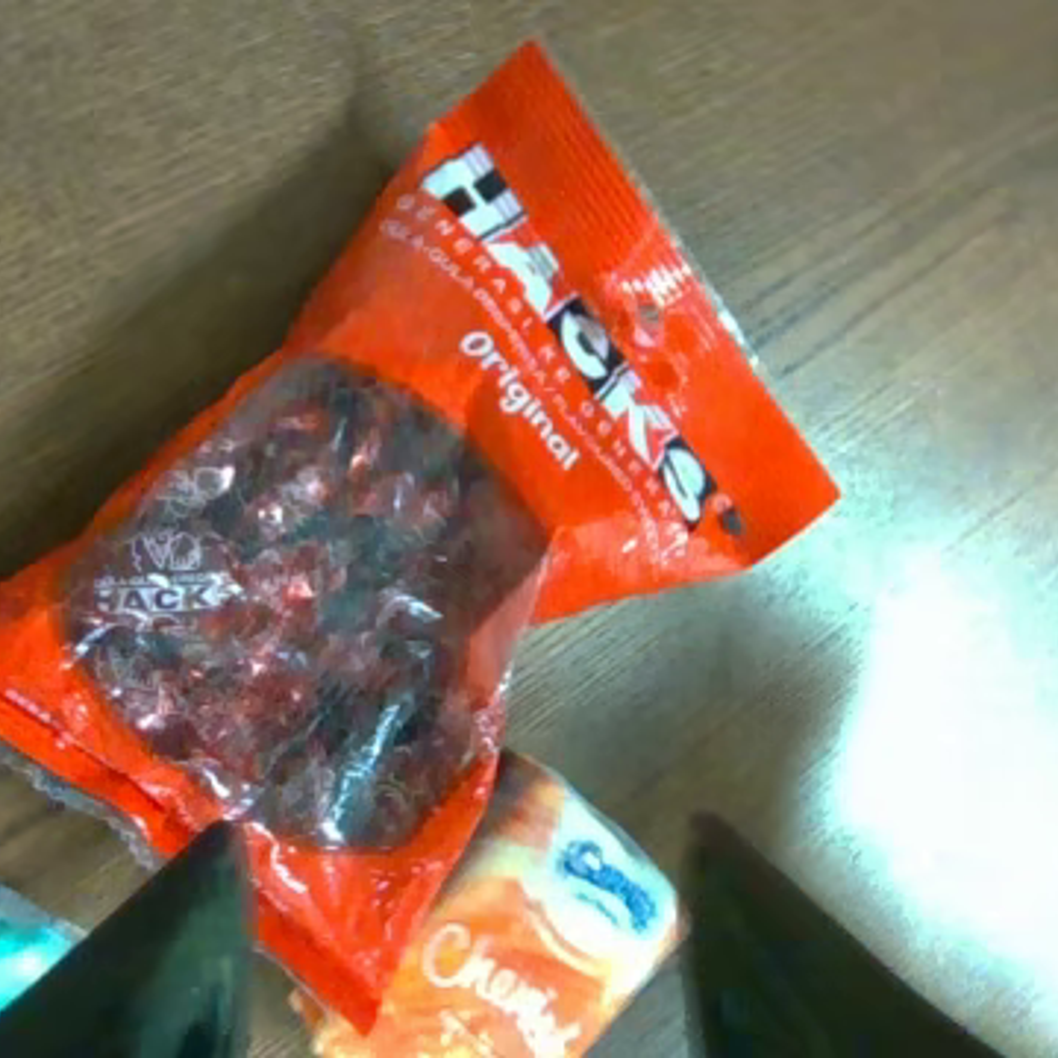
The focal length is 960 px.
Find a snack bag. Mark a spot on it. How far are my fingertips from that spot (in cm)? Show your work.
Where the fingertips would meet: pixel (462, 868), depth: about 9.5 cm
Snack bag: pixel (506, 454), depth: about 18.5 cm
Ahead = object depth - fingertip depth = 18.5 - 9.5 = 9.0 cm
Right of the fingertips: about 0.8 cm
Down from the fingertips: about -4.9 cm
Straight-line distance = sqrt(ahead^2 + right^2 + down^2) = sqrt(9.0^2 + 0.8^2 + (-4.9)^2) = 10.3 cm
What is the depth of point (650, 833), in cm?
24.4
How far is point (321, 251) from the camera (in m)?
0.20
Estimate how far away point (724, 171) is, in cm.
23.7
